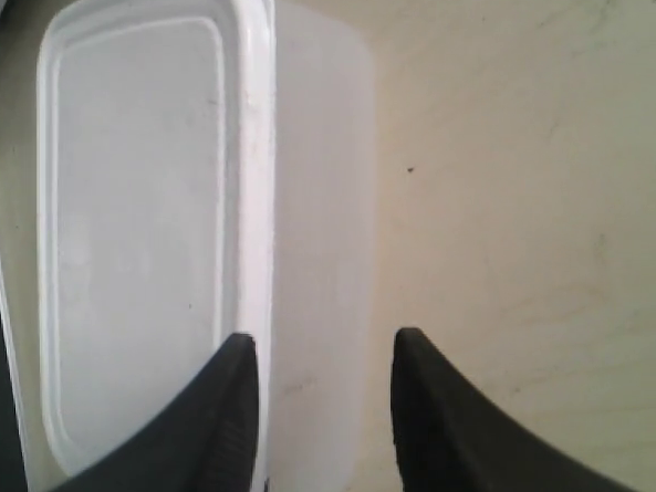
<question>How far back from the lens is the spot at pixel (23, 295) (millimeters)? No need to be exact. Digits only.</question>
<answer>397</answer>
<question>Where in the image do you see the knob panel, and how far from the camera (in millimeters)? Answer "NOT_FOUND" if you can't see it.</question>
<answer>NOT_FOUND</answer>
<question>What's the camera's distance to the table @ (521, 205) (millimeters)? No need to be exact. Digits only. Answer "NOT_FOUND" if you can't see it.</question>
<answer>156</answer>
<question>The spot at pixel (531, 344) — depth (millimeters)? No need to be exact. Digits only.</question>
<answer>157</answer>
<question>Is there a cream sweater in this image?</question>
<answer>No</answer>
